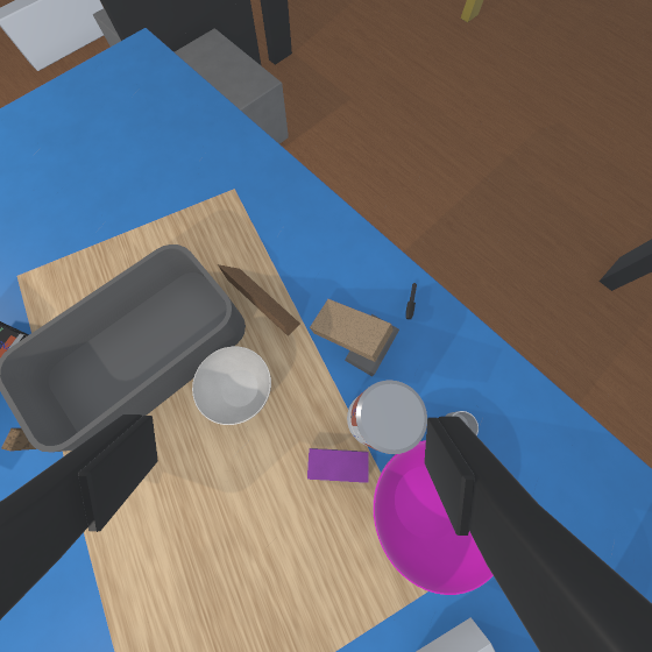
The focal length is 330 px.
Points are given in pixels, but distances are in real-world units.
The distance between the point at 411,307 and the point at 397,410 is 18.7 cm.
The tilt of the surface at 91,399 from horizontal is 0°.
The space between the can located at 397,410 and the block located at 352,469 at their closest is 0.7 cm.
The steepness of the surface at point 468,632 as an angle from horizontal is 90°.
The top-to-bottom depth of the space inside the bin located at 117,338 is 6.5 cm.
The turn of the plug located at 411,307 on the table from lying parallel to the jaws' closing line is 77°.
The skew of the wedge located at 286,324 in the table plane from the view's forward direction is 49°.
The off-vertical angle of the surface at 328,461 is 90°.
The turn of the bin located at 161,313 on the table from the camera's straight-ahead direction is 47°.
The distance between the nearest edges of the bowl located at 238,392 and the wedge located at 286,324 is 4.6 cm.
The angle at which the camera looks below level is 73°.
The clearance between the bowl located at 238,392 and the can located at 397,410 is 9.6 cm.
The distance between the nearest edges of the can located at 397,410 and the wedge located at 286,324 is 12.2 cm.
